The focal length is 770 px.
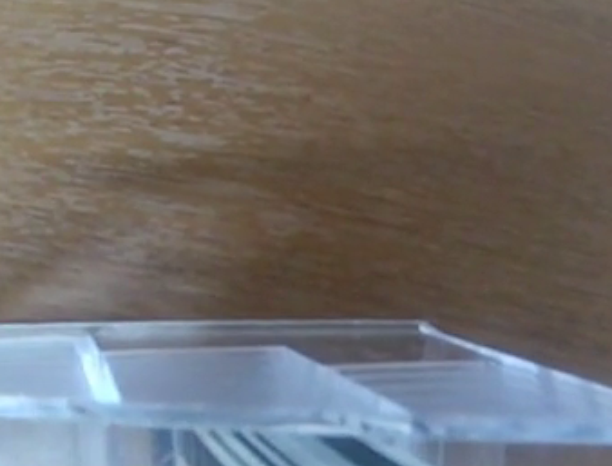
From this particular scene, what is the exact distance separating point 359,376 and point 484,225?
0.111 ft

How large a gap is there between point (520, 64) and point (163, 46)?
0.062 metres

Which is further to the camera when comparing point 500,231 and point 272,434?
point 500,231

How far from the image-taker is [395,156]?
0.130m

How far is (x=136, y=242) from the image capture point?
13.1 centimetres

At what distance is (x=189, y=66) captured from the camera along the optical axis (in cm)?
13.0

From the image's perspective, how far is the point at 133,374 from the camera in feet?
0.365

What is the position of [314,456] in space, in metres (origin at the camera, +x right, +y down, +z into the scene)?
(0.001, 0.023, 0.078)

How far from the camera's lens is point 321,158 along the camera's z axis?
0.130 m

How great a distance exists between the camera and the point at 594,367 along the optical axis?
0.428 feet

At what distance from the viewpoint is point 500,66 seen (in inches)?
5.10

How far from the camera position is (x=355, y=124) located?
0.130 m

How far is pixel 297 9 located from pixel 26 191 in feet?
0.187

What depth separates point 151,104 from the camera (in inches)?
5.12

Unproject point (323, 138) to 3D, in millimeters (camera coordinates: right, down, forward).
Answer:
(3, -16, 130)

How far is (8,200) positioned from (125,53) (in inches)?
1.31

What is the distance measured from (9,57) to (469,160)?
8.5 cm

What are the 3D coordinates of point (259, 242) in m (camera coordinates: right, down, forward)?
(-0.008, 0.002, 0.130)

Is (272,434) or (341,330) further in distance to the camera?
(341,330)

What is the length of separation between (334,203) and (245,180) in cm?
1.6

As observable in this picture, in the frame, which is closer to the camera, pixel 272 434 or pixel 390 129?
pixel 272 434
